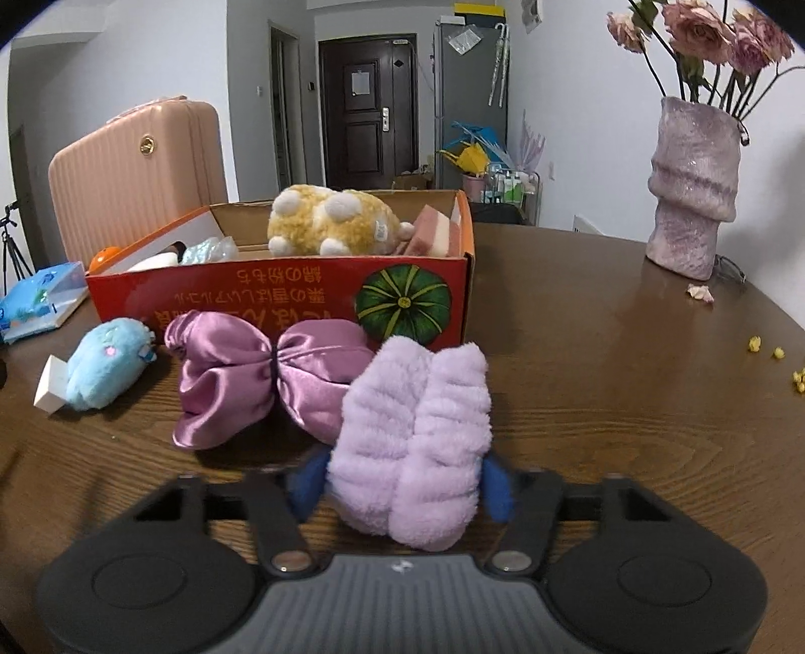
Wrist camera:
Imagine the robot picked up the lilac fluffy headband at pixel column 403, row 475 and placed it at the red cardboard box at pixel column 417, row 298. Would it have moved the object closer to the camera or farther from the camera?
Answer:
Farther
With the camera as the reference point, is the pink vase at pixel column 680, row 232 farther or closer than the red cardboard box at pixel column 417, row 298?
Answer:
Farther
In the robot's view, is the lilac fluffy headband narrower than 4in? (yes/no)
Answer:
Yes
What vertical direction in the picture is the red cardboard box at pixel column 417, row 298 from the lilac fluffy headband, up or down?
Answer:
Up
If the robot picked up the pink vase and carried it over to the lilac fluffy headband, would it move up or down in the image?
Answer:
Down
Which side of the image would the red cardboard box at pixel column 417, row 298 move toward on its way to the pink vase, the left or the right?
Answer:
Right
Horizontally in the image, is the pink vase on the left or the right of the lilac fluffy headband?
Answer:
Right
